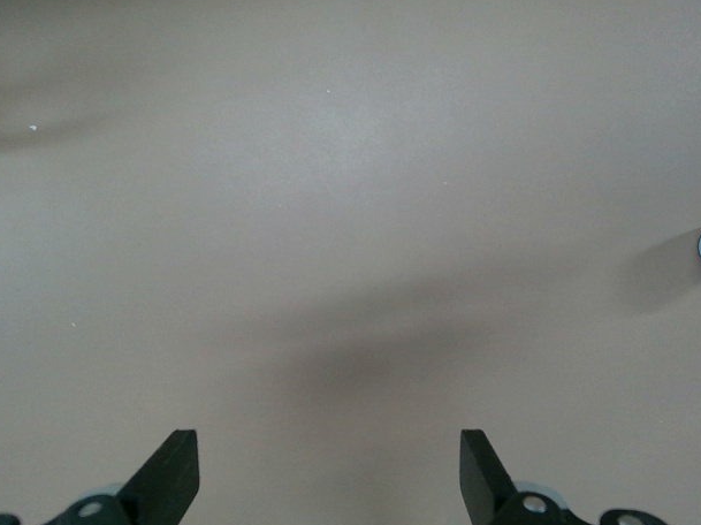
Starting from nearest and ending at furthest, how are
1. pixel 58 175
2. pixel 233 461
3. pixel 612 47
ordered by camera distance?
pixel 612 47
pixel 58 175
pixel 233 461

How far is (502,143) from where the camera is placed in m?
0.534

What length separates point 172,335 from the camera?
57.9cm

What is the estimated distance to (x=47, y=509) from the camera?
0.620 metres

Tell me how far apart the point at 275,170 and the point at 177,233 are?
14.6cm

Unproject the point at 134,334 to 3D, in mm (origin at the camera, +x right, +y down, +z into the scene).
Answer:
(-281, 94, 579)

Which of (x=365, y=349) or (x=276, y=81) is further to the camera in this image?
(x=365, y=349)

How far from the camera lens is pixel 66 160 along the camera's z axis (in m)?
0.548

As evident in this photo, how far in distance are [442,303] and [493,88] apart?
0.872ft

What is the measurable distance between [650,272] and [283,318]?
469 mm

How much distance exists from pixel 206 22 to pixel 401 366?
47.8cm

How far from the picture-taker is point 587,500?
600 millimetres

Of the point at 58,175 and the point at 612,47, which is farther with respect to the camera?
the point at 58,175

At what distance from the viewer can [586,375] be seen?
0.574m

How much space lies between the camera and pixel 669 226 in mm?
544

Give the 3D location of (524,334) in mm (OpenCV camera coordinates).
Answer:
(224, 93, 568)

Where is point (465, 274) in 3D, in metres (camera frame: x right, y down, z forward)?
(0.145, 0.015, 0.559)

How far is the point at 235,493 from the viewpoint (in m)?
0.610

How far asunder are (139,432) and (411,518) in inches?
15.42

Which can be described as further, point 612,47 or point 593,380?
point 593,380

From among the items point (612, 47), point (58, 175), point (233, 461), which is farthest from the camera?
point (233, 461)

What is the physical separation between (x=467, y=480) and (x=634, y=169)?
20.96 inches

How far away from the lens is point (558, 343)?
22.39 inches
